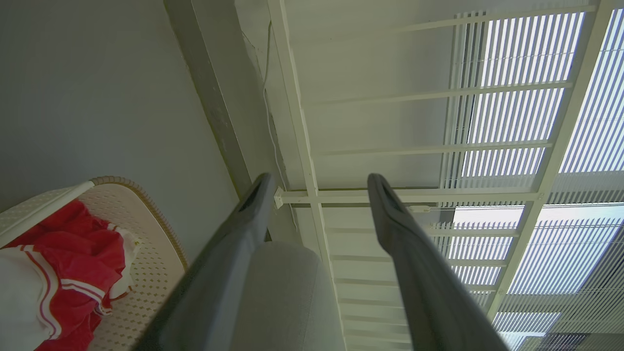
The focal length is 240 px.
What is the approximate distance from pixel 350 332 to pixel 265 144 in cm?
127.8

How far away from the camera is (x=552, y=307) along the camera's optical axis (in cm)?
119.6

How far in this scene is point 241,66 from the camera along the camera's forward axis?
758mm

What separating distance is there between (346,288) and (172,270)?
106.8 centimetres

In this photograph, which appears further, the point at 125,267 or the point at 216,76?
the point at 216,76

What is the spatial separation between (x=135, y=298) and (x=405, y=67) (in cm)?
99.0

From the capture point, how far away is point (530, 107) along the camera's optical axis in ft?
2.338

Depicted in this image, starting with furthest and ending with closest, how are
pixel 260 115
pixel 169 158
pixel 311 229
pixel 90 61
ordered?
pixel 311 229
pixel 260 115
pixel 169 158
pixel 90 61

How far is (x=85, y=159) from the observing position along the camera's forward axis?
0.384m

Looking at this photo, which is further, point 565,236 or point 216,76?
point 565,236

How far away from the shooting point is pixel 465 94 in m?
0.737

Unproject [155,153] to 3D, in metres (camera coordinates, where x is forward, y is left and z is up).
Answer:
(0.522, 0.345, 0.030)

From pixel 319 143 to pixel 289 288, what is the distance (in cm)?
63.7

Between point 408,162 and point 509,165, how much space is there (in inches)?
13.73

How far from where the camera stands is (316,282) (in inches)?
25.07

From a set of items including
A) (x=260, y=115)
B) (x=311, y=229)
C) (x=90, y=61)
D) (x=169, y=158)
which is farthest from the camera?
(x=311, y=229)

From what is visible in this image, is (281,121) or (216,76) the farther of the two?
(281,121)

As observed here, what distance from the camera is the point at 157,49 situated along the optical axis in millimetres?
530

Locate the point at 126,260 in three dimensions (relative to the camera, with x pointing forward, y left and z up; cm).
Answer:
(39.9, 31.8, -16.1)

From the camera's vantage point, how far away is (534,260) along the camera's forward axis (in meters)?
1.072

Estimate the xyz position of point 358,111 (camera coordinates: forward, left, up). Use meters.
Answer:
(0.961, -0.188, 0.224)

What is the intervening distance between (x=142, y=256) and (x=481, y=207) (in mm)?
1096

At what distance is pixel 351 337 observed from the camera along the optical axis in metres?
1.456
